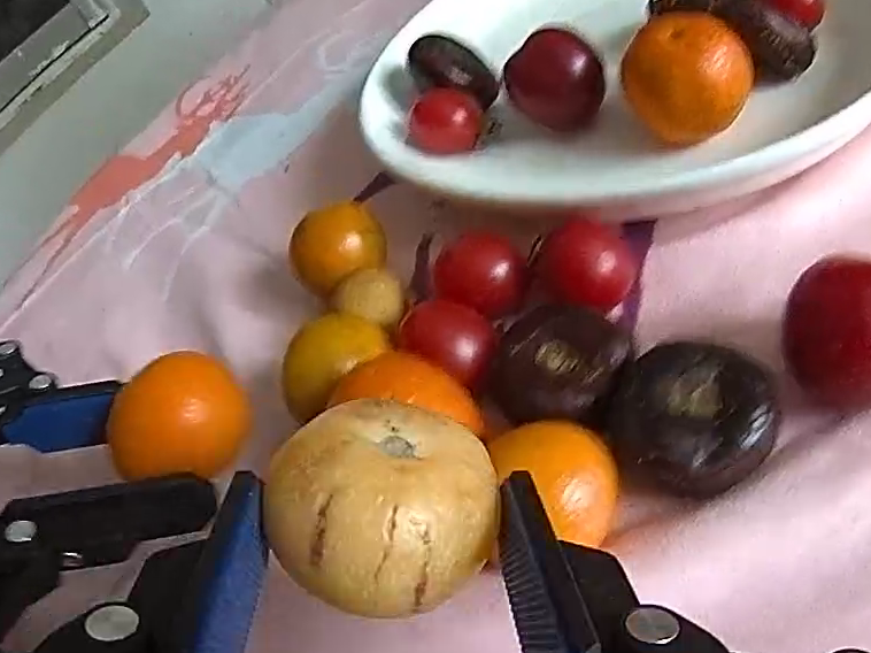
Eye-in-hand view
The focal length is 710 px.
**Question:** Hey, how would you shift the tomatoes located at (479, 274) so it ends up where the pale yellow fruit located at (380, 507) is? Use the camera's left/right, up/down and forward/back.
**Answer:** left by 0.030 metres, down by 0.042 metres, back by 0.113 metres

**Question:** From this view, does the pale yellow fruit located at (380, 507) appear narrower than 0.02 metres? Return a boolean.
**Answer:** false

